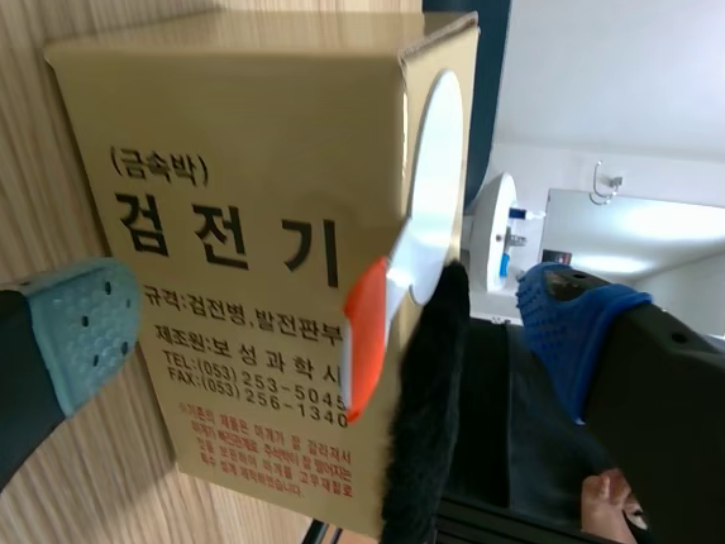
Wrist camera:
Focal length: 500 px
The distance from the camera to the spot at (516, 371) is 95.2 centimeters.
The distance from the camera to the spot at (260, 94) is 11.4 centimeters.
The distance from the camera to the spot at (559, 526) is 71.1 centimeters.
The distance from the camera to the spot at (659, 518) is 7.6 centimeters.
The distance from the camera to the spot at (690, 339) is 7.6 centimeters.
The distance from the camera to the spot at (292, 528) is 36.4 centimeters.
The camera sees the spot at (559, 51) at a depth of 170.4 centimeters.
Going straight from the spot at (260, 94) to the spot at (292, 528) covers 34.0 centimeters.
